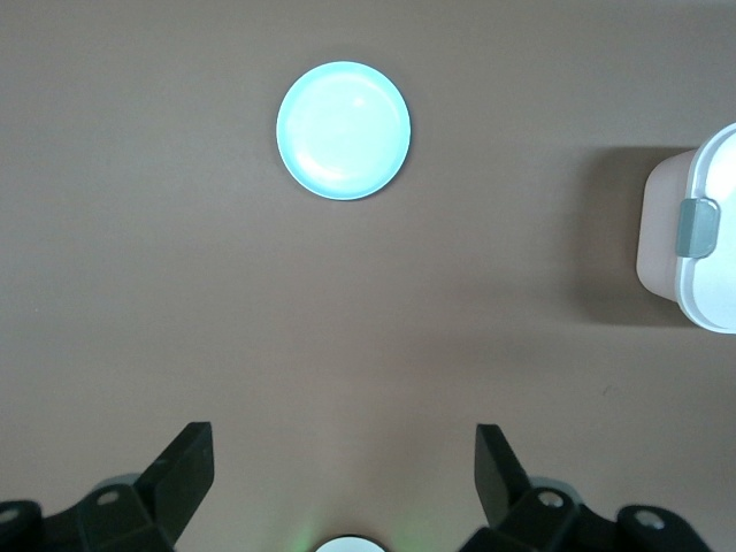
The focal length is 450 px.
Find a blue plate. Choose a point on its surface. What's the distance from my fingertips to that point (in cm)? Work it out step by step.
Where the fingertips would meet: at (343, 449), depth ≈ 16.4 cm
Blue plate: at (343, 125), depth ≈ 62.3 cm
Ahead = object depth - fingertip depth = 62.3 - 16.4 = 45.9 cm
Right of the fingertips ≈ -2.9 cm
Down from the fingertips ≈ -27.9 cm
Distance = √(ahead² + right² + down²) = √(45.9² + (-2.9)² + (-27.9)²) = 53.8 cm
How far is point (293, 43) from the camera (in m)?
0.616
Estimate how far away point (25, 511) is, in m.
0.099
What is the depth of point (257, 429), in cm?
69.9
